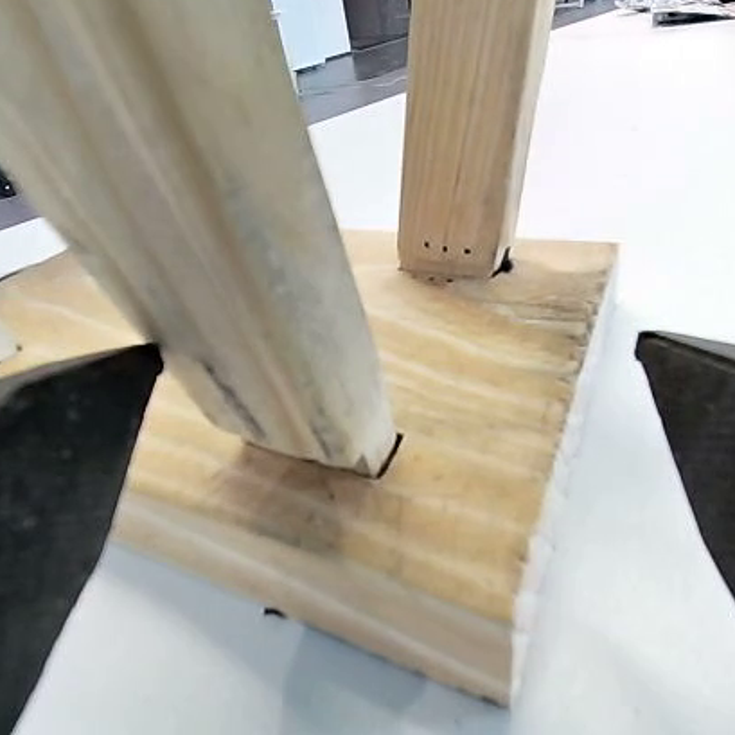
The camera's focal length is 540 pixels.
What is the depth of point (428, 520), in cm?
10.5
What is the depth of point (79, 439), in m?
0.074
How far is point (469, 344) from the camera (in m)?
0.158
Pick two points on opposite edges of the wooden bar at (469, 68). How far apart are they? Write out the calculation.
Actual span ≈ 4.0 cm
Endpoints: (408, 58), (537, 80)
Apparent span = √((537 - 408)² + (80 - 58)²) = 131 px
